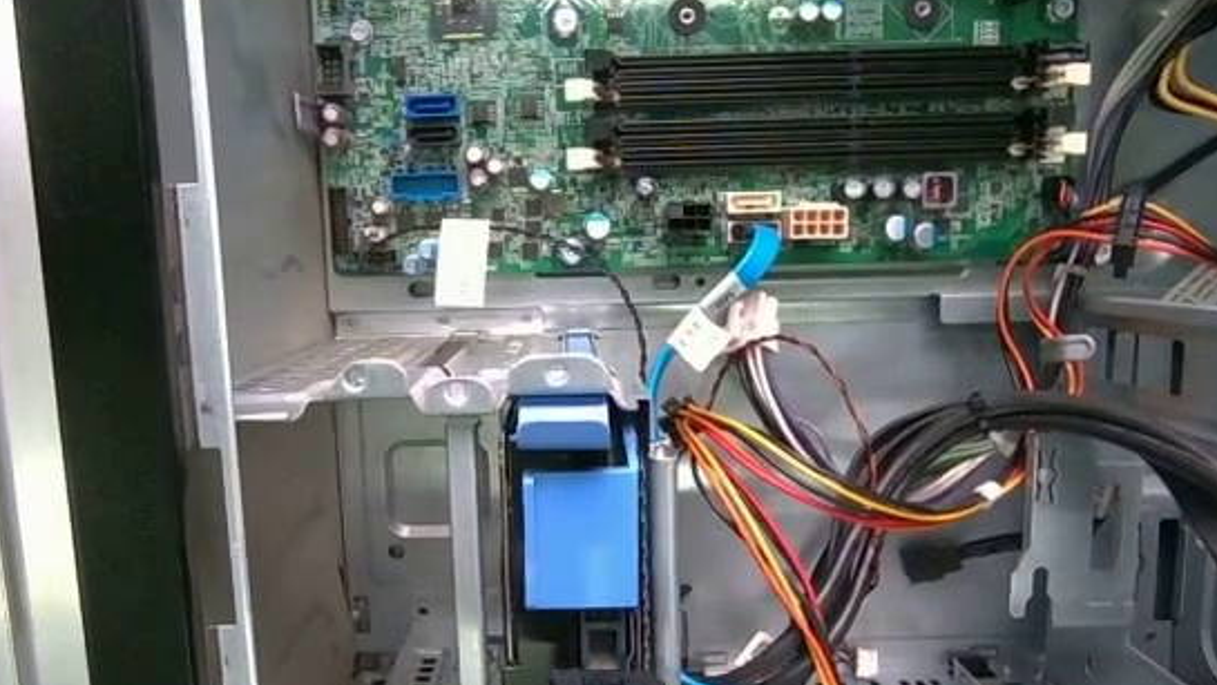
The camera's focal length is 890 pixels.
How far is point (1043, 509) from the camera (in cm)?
26.2
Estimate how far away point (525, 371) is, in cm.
15.7
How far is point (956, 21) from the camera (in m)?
0.283
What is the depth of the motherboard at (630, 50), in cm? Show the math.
Real span ≈ 24.1 cm
Edges: (315, 50), (1079, 50)
Apparent span = 1079 - 315 = 764 px
Depth = focal length * real span / apparent span = 890 * 24.1 / 764 = 28.1 cm
